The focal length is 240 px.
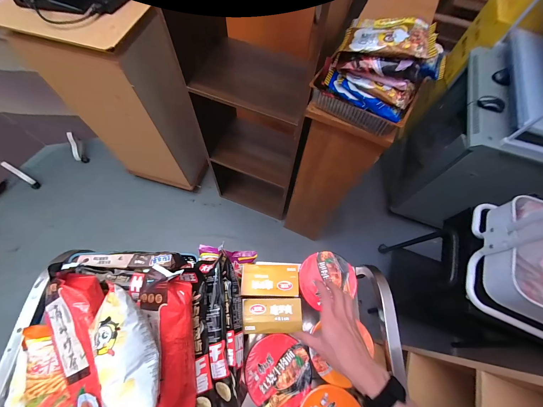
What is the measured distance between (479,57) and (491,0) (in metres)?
0.30

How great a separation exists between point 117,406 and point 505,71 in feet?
4.91

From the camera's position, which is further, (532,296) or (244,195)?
(244,195)

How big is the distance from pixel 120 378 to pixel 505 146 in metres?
1.18

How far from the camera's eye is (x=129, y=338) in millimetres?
311

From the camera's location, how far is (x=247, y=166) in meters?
1.13

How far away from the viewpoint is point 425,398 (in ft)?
2.60

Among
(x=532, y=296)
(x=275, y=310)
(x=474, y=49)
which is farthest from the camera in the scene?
(x=474, y=49)

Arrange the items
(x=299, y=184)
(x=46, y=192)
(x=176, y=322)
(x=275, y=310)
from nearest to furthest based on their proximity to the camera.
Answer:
(x=176, y=322), (x=275, y=310), (x=299, y=184), (x=46, y=192)

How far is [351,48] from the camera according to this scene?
471 millimetres

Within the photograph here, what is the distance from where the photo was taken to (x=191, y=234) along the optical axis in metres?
1.36

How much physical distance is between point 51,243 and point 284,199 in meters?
1.30

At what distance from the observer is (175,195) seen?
1381 mm

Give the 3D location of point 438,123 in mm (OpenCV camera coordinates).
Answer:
(815, -388, 1165)

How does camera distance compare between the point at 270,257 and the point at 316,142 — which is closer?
the point at 316,142

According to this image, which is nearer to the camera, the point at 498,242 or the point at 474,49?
the point at 498,242

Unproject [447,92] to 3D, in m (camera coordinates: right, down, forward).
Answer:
(0.887, -0.558, 1.202)

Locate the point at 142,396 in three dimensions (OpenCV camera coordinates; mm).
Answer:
(-154, 231, 285)

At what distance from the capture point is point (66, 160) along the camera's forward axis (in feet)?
4.58

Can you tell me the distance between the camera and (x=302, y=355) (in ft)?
1.59

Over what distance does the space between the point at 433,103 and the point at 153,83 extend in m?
1.40

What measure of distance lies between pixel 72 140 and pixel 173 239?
0.81 metres

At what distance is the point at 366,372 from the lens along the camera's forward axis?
1.173 feet
